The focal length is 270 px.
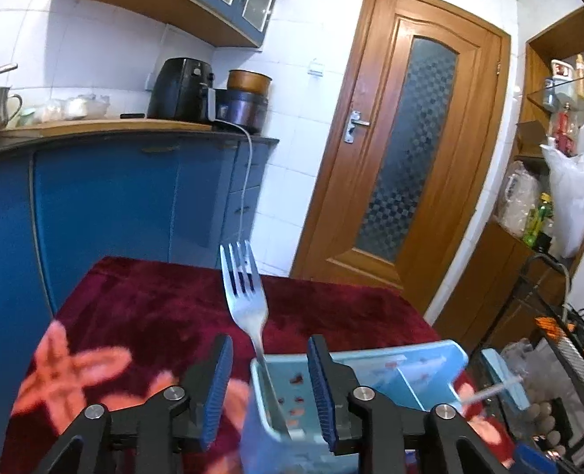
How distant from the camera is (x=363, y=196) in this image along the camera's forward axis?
139.7 centimetres

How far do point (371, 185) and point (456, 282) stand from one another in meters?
0.690

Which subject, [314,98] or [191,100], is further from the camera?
[314,98]

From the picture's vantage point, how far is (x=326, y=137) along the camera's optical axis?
53.68 inches

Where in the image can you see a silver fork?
(244,294)

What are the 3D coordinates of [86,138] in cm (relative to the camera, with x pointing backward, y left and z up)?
(-40.9, 40.1, 21.4)

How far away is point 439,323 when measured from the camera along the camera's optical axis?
4.136ft

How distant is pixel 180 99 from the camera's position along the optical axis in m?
0.893

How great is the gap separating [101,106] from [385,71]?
50.17 inches

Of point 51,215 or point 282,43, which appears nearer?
point 51,215

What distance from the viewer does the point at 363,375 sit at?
18.5 centimetres

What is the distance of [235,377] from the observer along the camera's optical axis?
9.74 inches

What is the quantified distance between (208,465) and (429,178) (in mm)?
1445

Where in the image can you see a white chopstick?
(490,392)

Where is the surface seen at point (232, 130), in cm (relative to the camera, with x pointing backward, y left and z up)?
(-109.8, 24.5, 46.2)

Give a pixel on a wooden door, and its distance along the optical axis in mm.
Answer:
(402, 145), 1268 mm

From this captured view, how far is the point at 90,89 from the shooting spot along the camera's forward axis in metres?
0.724

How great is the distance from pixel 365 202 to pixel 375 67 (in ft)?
2.414

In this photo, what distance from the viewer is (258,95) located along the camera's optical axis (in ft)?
3.946

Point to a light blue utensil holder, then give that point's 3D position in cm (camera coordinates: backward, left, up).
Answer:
(305, 449), at (-11.2, -0.9, -11.0)
